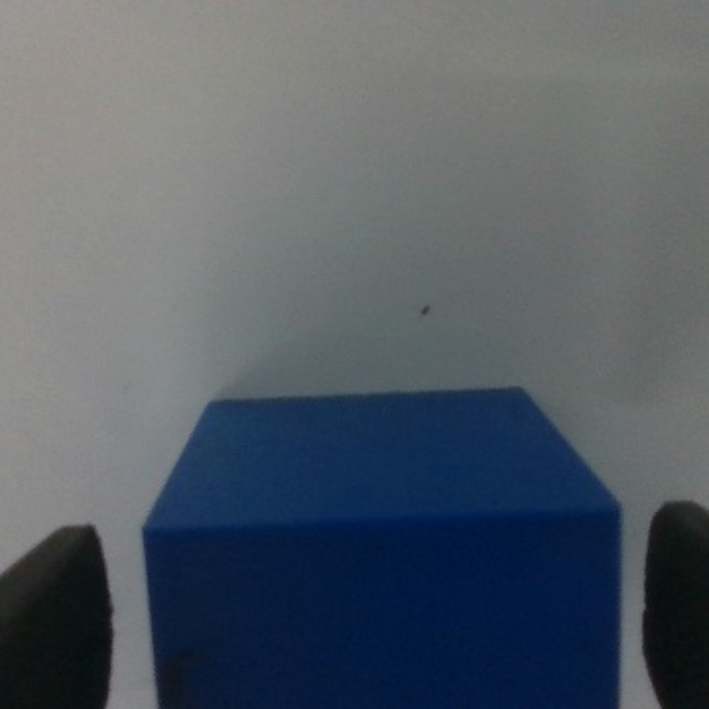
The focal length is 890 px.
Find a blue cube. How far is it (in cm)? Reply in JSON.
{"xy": [383, 530], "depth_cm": 9.8}
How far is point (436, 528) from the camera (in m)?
0.099
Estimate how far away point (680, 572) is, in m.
0.107
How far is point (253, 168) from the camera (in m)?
0.145
